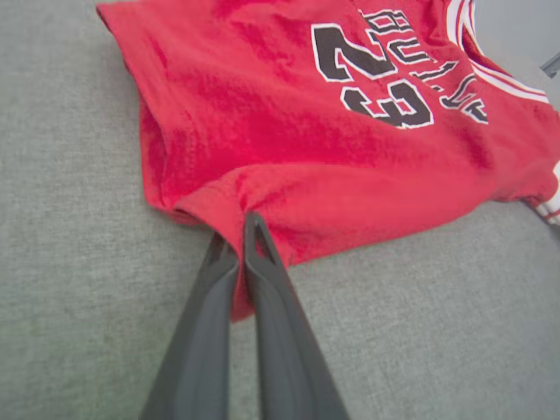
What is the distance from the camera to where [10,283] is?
3.59 inches

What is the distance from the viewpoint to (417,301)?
15.6cm

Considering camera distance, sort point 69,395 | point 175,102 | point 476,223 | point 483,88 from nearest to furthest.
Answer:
1. point 69,395
2. point 175,102
3. point 476,223
4. point 483,88

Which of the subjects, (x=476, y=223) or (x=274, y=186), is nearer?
(x=274, y=186)

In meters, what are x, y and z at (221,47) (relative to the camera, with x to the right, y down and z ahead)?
(-0.035, -0.099, 0.168)

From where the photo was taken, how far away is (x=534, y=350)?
0.574 feet

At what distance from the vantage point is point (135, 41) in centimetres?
12.7

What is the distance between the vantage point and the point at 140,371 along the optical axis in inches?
3.87

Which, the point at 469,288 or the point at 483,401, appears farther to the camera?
the point at 469,288

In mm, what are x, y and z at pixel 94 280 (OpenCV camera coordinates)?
(-70, 27, 102)

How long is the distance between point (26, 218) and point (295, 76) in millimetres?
166

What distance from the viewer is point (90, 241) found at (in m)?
0.107

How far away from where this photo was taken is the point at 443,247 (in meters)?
0.177

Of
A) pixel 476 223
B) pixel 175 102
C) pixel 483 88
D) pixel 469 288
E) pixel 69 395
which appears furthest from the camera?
pixel 483 88

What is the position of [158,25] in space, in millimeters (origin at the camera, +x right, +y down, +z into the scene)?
(-61, -94, 135)

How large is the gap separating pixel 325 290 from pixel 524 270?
0.491ft

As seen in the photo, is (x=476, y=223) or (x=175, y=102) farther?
(x=476, y=223)

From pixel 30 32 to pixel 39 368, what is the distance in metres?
0.175

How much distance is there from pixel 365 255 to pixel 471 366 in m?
0.077

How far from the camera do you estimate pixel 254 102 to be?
14.3 centimetres

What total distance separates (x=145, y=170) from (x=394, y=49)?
0.235 metres

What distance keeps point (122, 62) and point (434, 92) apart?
237 mm

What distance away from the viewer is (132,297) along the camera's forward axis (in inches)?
4.15
